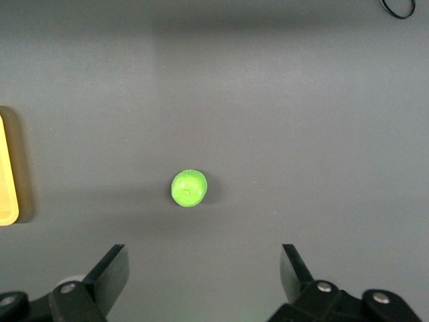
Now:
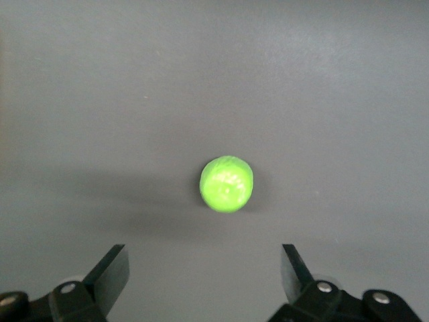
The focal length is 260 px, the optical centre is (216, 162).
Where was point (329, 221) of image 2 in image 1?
[266, 200]
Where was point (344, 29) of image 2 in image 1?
[247, 73]
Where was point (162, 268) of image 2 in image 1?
[160, 252]
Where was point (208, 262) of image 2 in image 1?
[190, 242]
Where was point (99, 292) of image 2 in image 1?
on the gripper
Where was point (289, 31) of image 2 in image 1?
[212, 81]
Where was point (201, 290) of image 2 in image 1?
[189, 262]
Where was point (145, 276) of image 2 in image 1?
[149, 259]
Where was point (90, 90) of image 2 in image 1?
[90, 141]
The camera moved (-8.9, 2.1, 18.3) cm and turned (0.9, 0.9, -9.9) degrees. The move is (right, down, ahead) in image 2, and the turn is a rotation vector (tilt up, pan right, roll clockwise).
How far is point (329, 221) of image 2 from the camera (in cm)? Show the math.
Match in image 1: (266, 200)
Lens distortion: small
With the camera's turn undone = (266, 200) rotated by (-0.9, -0.9, 9.9) degrees = (254, 212)
Shift in x = 254 - 329 = -75 px
Pixels from centre = 254 - 216 = 38 px
Depth = (focal length · move right - pixels from centre · move ahead) / shift = (260 · (-8.9) - 38 · 18.3) / (-75) = (-2314 - 695.4) / (-75) = -3009.4 / (-75) = 40.1 cm
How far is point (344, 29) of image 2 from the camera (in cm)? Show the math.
Match in image 1: (247, 73)
Lens distortion: small
With the camera's turn undone = (247, 73) rotated by (-0.9, -0.9, 9.9) degrees = (257, 84)
Shift in x = 257 - 344 = -87 px
Pixels from centre = 257 - 216 = 41 px
Depth = (focal length · move right - pixels from centre · move ahead) / shift = (260 · (-8.9) - 41 · 18.3) / (-87) = (-2314 - 750.3) / (-87) = -3064.3 / (-87) = 35.2 cm
